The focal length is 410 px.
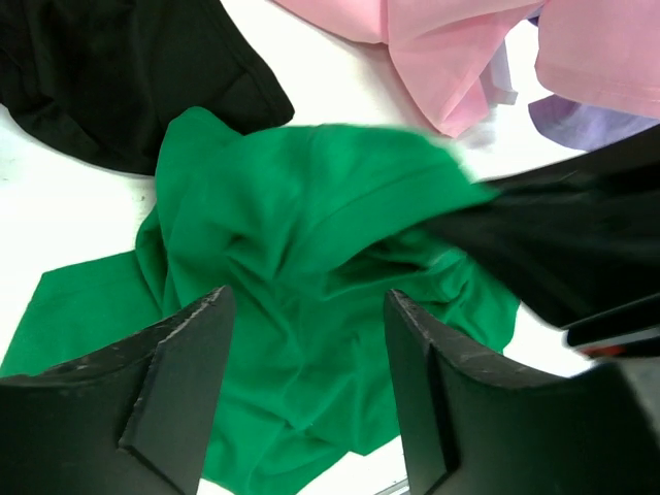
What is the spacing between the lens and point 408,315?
11.2 centimetres

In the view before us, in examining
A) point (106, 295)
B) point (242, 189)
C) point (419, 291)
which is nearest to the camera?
point (242, 189)

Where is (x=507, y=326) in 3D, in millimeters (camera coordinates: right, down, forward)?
(165, 67, 359)

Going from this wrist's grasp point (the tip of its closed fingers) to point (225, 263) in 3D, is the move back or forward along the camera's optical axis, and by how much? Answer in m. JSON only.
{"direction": "forward", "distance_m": 0.081}

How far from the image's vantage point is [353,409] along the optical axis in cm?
29.4

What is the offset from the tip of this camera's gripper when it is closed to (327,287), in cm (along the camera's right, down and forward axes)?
(0.8, 0.0, 4.5)

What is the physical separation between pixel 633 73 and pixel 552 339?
0.297m

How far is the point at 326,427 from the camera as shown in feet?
0.935

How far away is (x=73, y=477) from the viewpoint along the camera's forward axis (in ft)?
0.205

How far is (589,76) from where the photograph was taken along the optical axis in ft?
0.859

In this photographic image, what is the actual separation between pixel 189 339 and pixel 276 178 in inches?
3.87

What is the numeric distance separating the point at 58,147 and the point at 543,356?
0.489 metres

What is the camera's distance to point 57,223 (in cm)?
26.7

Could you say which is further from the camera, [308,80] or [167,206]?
[308,80]

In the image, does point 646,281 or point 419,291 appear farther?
point 419,291

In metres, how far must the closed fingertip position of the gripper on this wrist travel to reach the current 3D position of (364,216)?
0.039

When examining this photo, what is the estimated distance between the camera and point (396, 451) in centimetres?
34.7

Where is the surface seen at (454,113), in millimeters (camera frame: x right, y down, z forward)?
(123, -128, 375)

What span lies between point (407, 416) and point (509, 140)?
0.444 meters

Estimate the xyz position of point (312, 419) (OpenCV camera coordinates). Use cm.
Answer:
(-0.6, 10.5, 25.3)

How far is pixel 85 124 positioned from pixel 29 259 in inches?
3.81

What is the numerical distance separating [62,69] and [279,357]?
23.9 cm

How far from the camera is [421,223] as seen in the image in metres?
0.166

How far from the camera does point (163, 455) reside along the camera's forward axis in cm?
8.8

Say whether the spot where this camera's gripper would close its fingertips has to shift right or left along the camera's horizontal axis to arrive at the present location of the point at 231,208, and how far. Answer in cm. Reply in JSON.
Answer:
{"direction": "left", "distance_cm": 4.0}

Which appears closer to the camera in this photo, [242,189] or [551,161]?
[242,189]

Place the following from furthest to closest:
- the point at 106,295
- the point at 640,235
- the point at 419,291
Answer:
1. the point at 419,291
2. the point at 106,295
3. the point at 640,235
